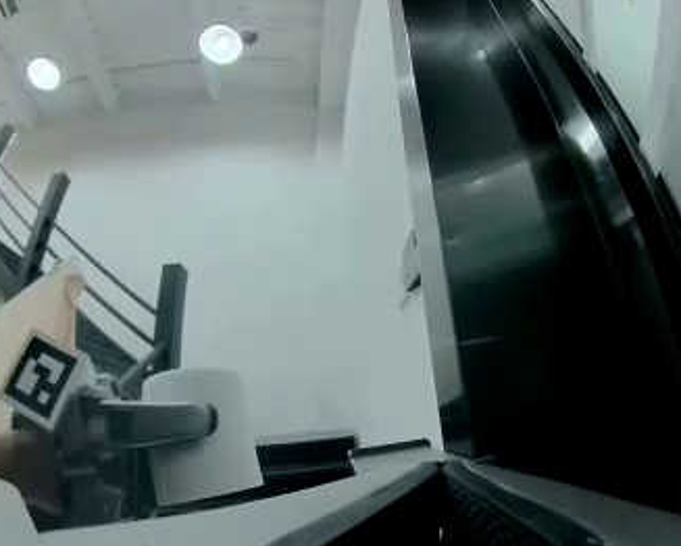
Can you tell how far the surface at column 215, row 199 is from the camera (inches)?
169.0
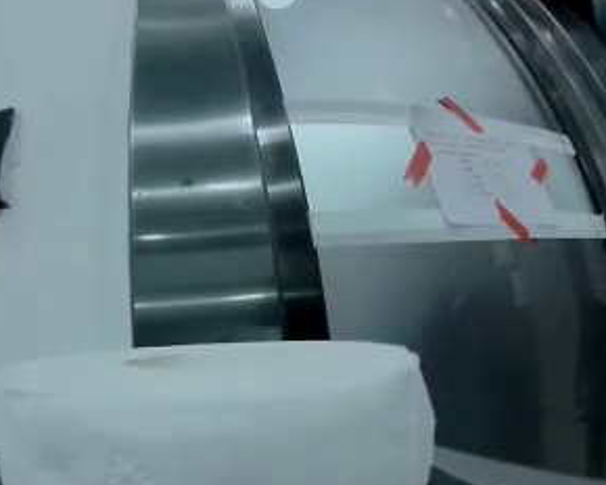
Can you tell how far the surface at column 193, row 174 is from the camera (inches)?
6.5
